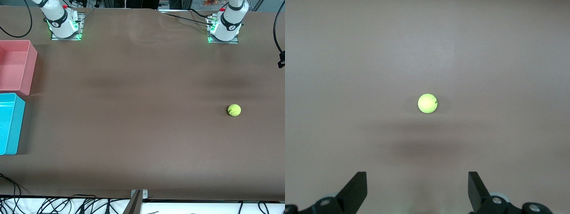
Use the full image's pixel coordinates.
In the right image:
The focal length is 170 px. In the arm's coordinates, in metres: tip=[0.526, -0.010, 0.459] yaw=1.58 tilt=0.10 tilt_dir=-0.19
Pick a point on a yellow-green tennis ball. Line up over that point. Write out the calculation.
Yellow-green tennis ball: at (427, 103)
Spot straight below the gripper: (428, 105)
Error right in the picture ≈ -0.001 m
Error up in the picture ≈ 0.007 m
Picture right, in the arm's axes = (cos(yaw), sin(yaw)) = (cos(1.58), sin(1.58)) = (-0.009, 1.000)
Picture up, in the arm's axes = (-sin(yaw), cos(yaw)) = (-1.000, -0.009)
Move = error right × picture right + error up × picture up = -0.001 × (-0.009, 1.000) + 0.007 × (-1.000, -0.009) = (-0.007, -0.001) m
New position = tip + move = (0.526, -0.010) + (-0.007, -0.001) = (0.519, -0.011) m
Length of the move = √((-0.007)² + (-0.001)²) = 0.007 m
Lined up to begin with (within 0.02 m)? 0.007 < 0.02, so yes
